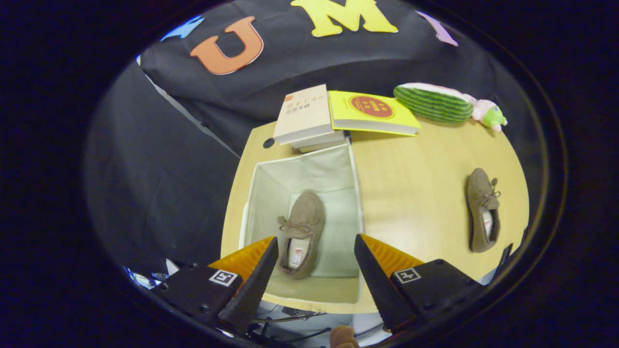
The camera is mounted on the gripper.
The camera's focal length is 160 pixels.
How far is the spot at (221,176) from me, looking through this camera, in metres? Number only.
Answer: 0.806
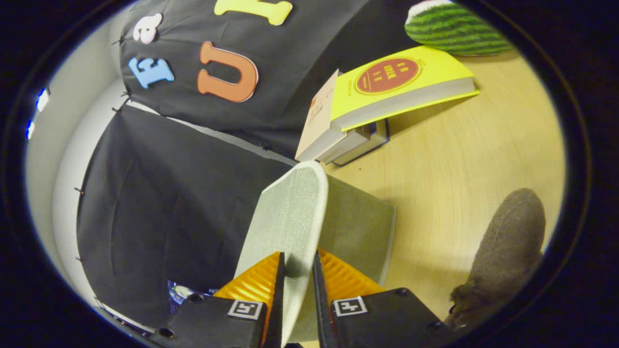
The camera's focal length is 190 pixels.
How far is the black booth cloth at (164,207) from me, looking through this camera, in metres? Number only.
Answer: 0.867
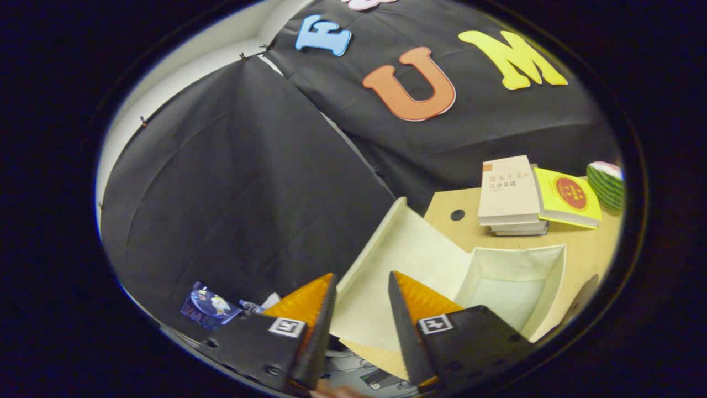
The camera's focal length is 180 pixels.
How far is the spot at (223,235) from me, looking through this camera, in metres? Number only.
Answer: 0.686
